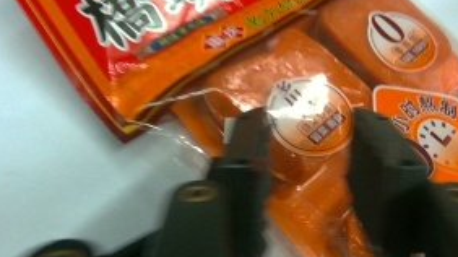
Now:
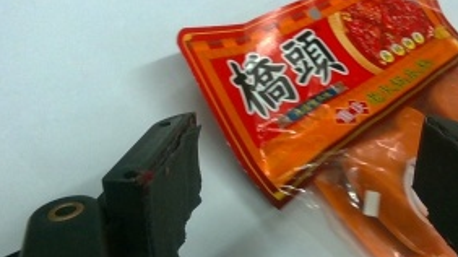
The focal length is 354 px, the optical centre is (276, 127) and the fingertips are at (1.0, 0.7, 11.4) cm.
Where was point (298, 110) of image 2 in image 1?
[163, 39]
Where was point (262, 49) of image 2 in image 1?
out of view
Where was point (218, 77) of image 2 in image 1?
[58, 5]
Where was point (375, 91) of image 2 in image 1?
[258, 15]
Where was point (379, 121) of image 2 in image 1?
[252, 44]
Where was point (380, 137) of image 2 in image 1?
[250, 61]
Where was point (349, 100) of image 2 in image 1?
[225, 25]
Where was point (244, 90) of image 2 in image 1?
[97, 20]
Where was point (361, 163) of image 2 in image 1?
[223, 88]
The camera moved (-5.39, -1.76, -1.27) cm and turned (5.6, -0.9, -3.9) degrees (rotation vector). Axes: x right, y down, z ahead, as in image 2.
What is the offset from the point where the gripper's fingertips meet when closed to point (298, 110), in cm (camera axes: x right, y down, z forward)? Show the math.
Match in image 1: (163, 39)
Lens distortion: small
With the camera's turn undone = (163, 39) rotated by (-5.6, 0.9, 3.9) degrees = (176, 68)
Parallax in x = 176 − 298 = -122 px
Pixels from centre = 176 − 276 = -100 px
Depth = (focal length × move right − pixels from centre × move ahead) ÷ parallax = (354 × (-5.39) − (-100) × (-1.27)) ÷ (-122) = (-1908.06 − 127) ÷ (-122) = -2035.06 ÷ (-122) = 16.7 cm
Right of the camera = (x − centre x) × depth ÷ focal length = (298 − 276) × 16.7 ÷ 354 = 1.0 cm
Down from the camera = (y − centre y) × depth ÷ focal length = (110 − 127) × 16.7 ÷ 354 = -0.8 cm
From the fingertips = (right, down, depth) − fingertips = (1.0, -0.8, 16.7) − (1.0, 0.7, 11.4) = (0.0, -1.5, 5.3) cm
Between the fingers? no
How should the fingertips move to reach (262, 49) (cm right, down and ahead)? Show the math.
Match in image 1: out of view, so can't triangulate
Depth by eye ≈ 17.3 cm
Right of the camera = (x − centre x) × depth ÷ focal length = (262 − 276) × 17.3 ÷ 354 = -0.7 cm
Down from the camera = (y − centre y) × depth ÷ focal length = (49 − 127) × 17.3 ÷ 354 = -3.8 cm
From the fingertips = (right, down, depth) − fingertips = (-0.7, -3.8, 17.3) − (1.0, 0.7, 11.4) = (-1.7, -4.5, 5.9) cm
Between the fingers? no
